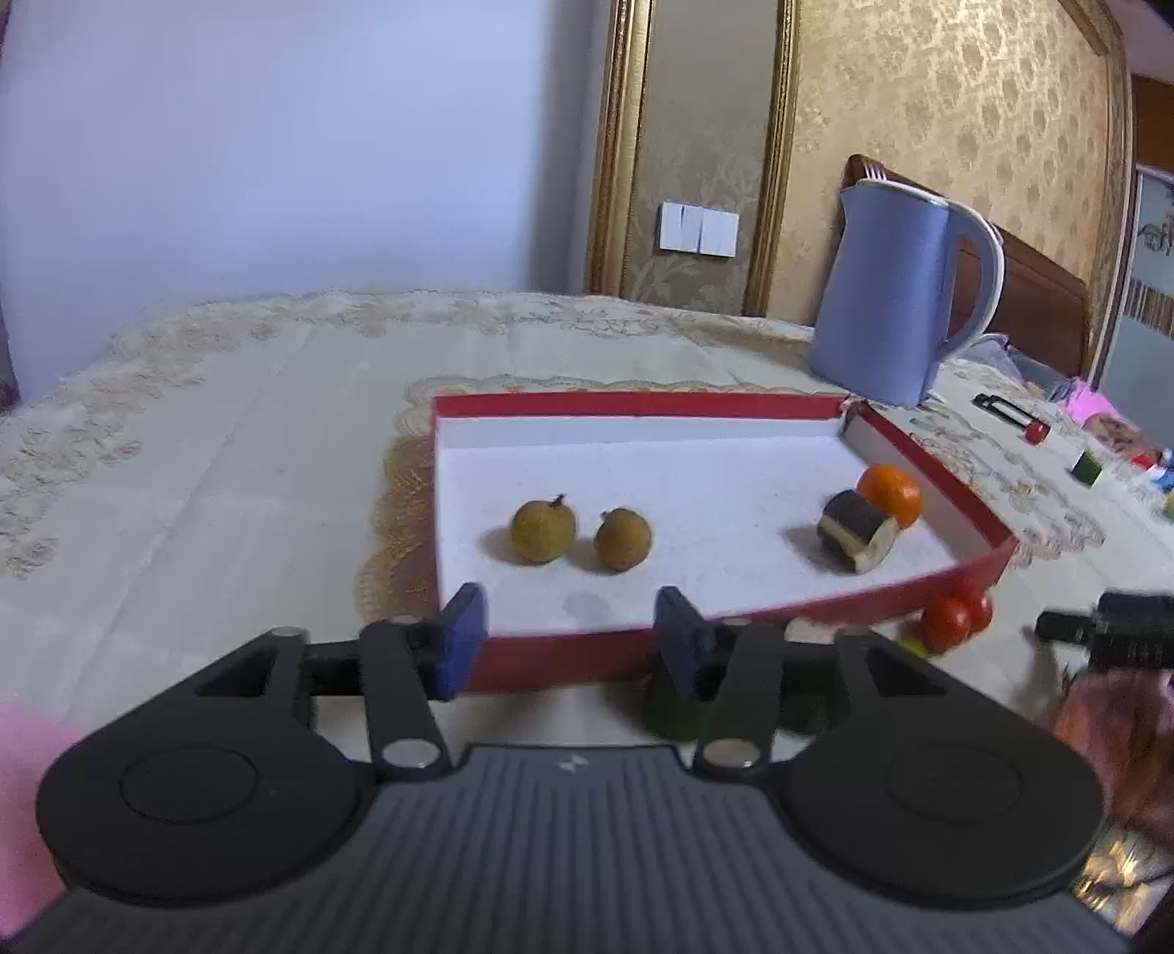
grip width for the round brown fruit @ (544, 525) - 2.9 cm
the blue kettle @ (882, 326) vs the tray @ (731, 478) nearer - the tray
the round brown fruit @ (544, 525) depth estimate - 23.2 cm
